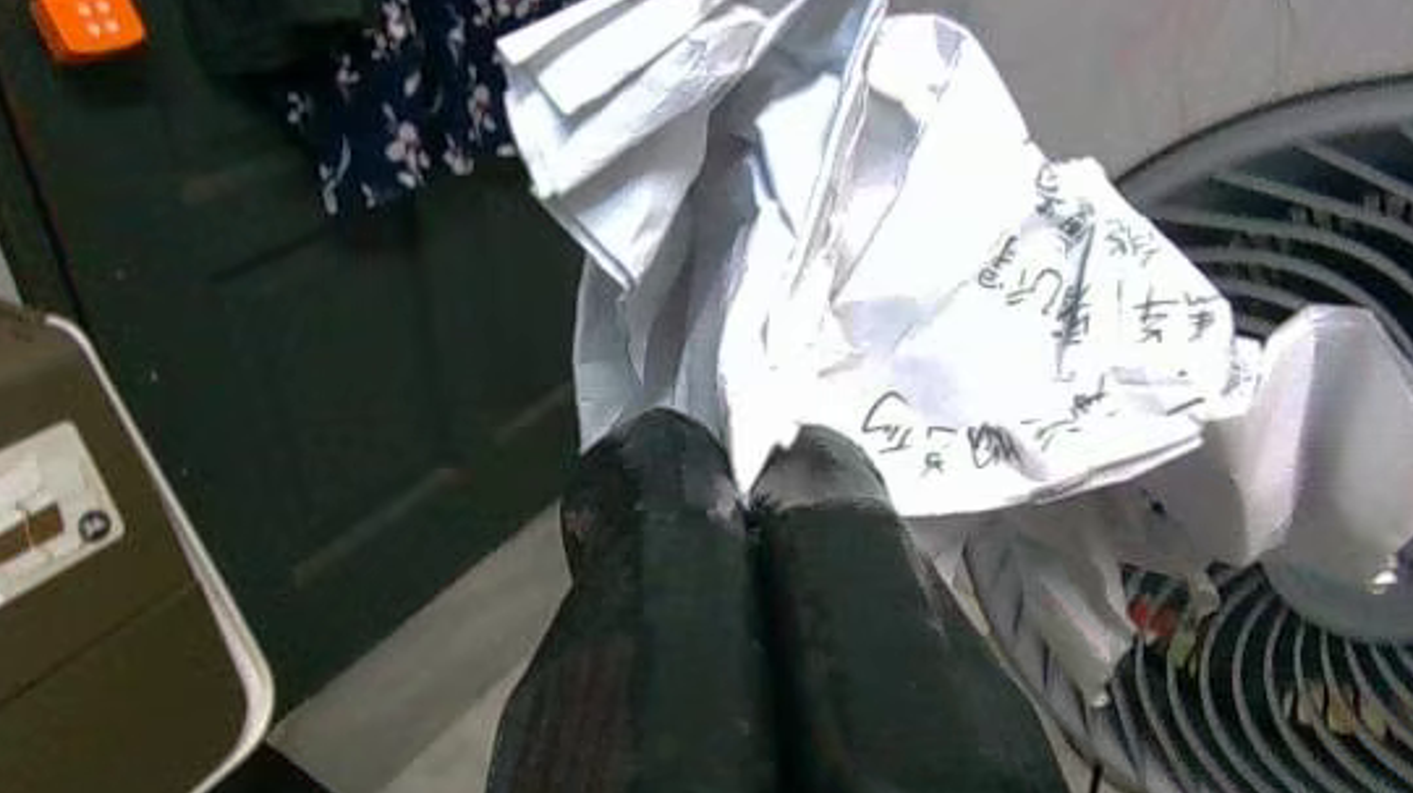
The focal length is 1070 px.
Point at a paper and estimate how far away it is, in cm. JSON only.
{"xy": [828, 229], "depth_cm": 11.2}
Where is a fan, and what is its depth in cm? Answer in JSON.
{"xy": [1299, 721], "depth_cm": 35.0}
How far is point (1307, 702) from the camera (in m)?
0.346
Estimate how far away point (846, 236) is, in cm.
12.2
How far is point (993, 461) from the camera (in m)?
0.122
